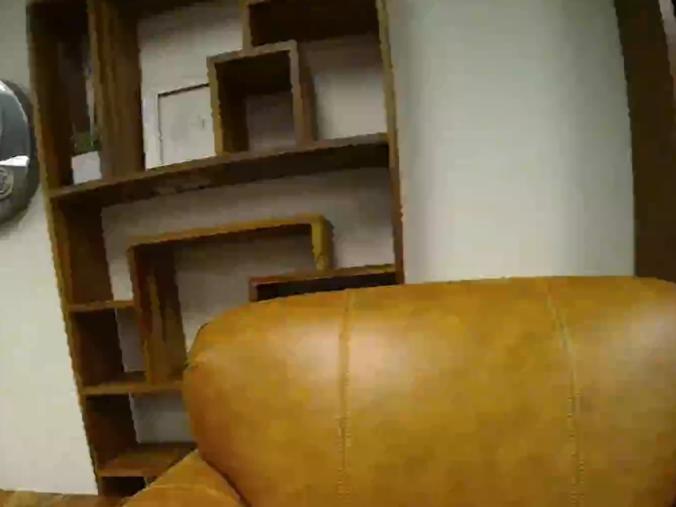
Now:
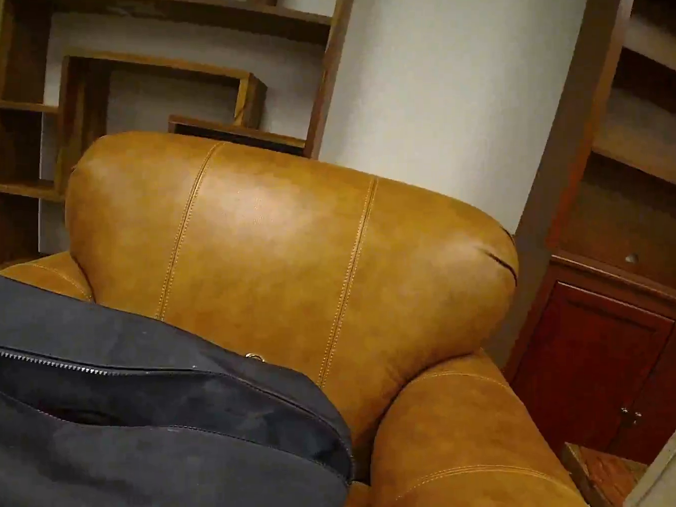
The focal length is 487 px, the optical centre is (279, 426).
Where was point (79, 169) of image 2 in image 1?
[195, 363]
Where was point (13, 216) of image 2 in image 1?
[110, 418]
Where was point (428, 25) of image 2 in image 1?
[476, 112]
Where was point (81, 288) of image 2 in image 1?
[233, 501]
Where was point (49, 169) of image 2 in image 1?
[135, 361]
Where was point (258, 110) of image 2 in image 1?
[331, 249]
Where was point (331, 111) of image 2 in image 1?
[406, 228]
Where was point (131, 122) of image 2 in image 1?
[205, 295]
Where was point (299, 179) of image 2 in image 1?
[465, 310]
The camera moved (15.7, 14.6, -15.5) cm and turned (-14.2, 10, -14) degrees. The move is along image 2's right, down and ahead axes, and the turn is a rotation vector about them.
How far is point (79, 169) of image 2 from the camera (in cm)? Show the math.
Same point in image 1: (195, 363)
Lens distortion: too large to triangulate
Depth: about 85.1 cm
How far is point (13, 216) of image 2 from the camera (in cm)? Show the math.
Same point in image 1: (110, 418)
Lens distortion: too large to triangulate
Depth: about 175.5 cm
